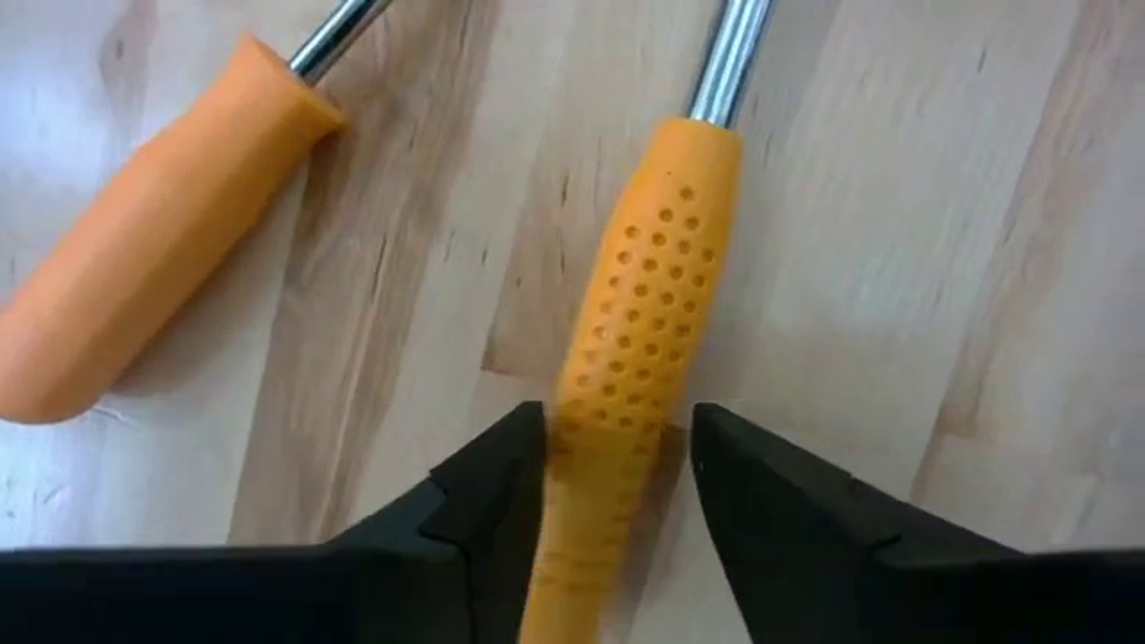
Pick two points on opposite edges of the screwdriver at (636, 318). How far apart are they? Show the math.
True size ≈ 2.2 cm
Edge pixels: (583, 302), (698, 338)
Size in pixels = √((698 − 583)² + (338 − 302)²) = 121 px
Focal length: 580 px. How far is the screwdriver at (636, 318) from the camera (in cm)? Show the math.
Depth = focal length × true size ÷ size in pixels = 580 × 2.2 ÷ 121 = 10.5 cm
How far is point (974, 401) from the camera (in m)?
0.114
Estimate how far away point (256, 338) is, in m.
0.123
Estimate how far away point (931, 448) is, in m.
0.115
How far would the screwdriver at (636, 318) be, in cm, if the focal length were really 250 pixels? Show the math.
Depth = focal length × true size ÷ size in pixels = 250 × 2.2 ÷ 121 = 4.5 cm
